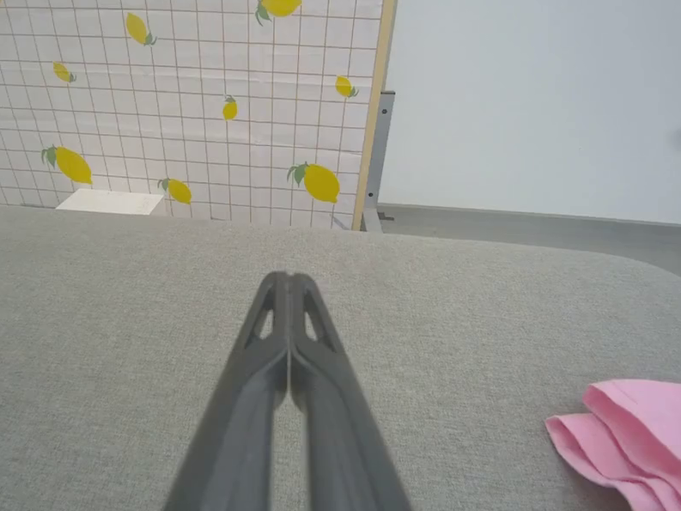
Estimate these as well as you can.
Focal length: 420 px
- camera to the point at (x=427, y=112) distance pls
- 92.7 centimeters
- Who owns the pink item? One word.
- Unknown
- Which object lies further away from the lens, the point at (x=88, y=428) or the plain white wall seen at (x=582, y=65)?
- The plain white wall seen at (x=582, y=65)
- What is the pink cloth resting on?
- The grey surface
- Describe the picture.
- A dark gripper points out over a grey fabric-like surface with folded pink cloth at the right, in front of a lemon-patterned grid backdrop and a plain white panel.
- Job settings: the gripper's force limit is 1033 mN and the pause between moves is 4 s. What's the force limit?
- 1033 mN
